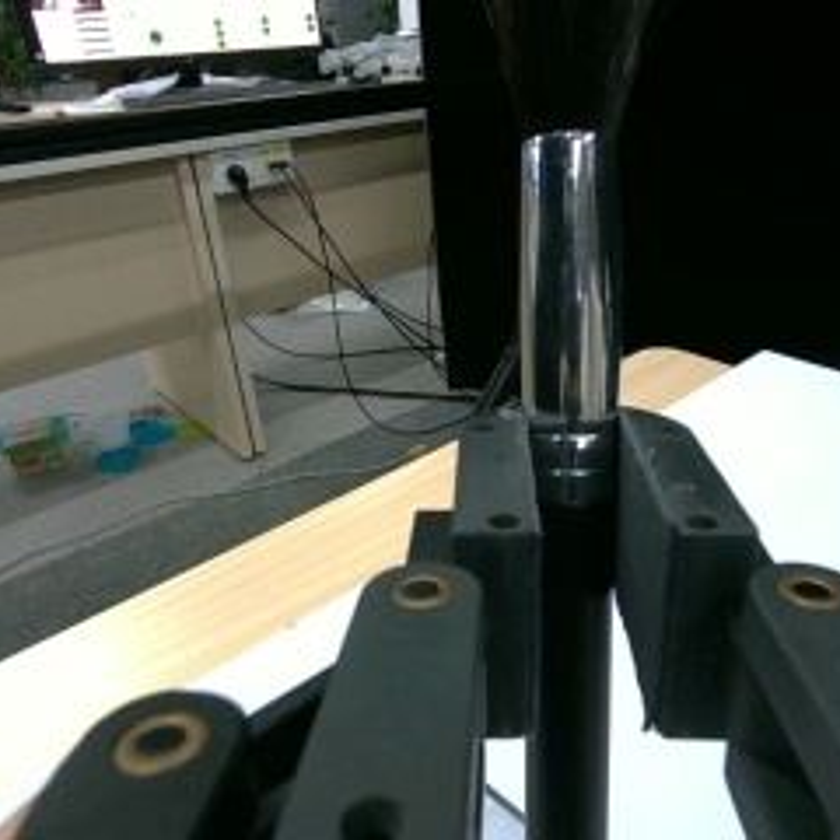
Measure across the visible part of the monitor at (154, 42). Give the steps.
Actual size: about 58.6 cm
Edge pixels: (29, 42), (320, 42)
Apparent size = 320 - 29 = 291 px
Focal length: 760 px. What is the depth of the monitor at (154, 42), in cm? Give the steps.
Depth = focal length * actual size / apparent size = 760 * 58.6 / 291 = 153.0 cm
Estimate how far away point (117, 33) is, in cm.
152.9
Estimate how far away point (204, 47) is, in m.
1.628
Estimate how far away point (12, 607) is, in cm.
136.4
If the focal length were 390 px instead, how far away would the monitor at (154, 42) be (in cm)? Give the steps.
Depth = focal length * actual size / apparent size = 390 * 58.6 / 291 = 78.5 cm
